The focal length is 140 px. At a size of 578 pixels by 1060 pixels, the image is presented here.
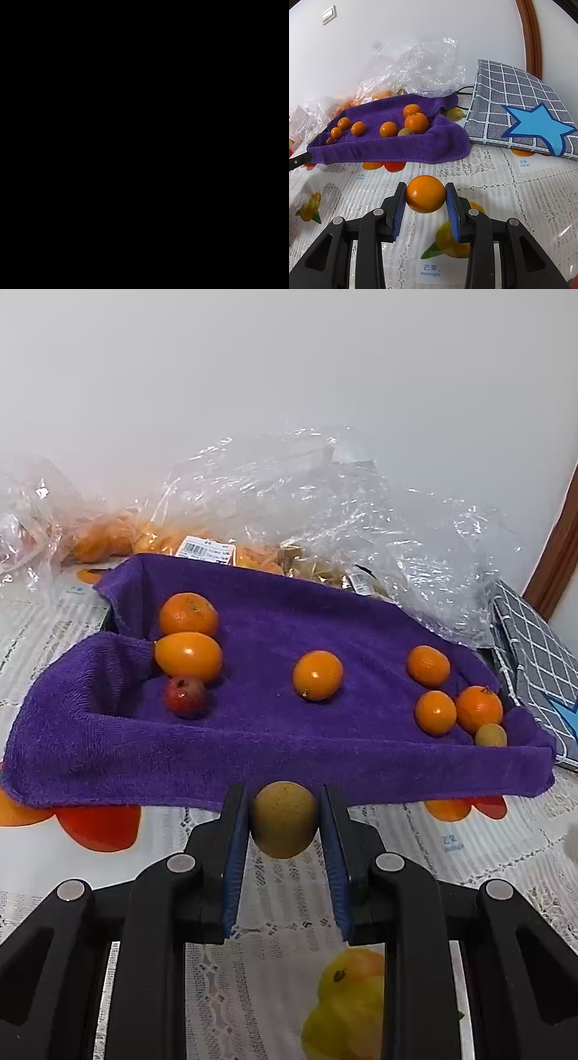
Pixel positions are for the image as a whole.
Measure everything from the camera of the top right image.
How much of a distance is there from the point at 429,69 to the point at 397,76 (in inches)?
5.31

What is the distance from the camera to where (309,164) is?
24.2 centimetres

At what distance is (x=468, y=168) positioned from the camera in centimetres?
17.5

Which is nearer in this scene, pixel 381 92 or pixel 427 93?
pixel 427 93

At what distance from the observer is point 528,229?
0.094m

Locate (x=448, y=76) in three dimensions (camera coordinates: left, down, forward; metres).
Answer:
(-0.041, -0.178, 0.326)

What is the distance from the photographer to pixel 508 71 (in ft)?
1.017

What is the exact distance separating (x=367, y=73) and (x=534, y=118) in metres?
0.547

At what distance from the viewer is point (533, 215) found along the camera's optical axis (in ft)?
0.342

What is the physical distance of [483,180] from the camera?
0.155 meters

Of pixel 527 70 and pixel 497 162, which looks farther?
pixel 527 70

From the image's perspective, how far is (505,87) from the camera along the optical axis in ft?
0.928

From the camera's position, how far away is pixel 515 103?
0.822 ft

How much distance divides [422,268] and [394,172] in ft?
0.445

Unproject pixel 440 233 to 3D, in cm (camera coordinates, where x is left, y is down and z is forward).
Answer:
(-0.8, 8.6, 11.3)

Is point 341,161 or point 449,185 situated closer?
point 449,185

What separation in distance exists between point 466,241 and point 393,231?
0.042 meters
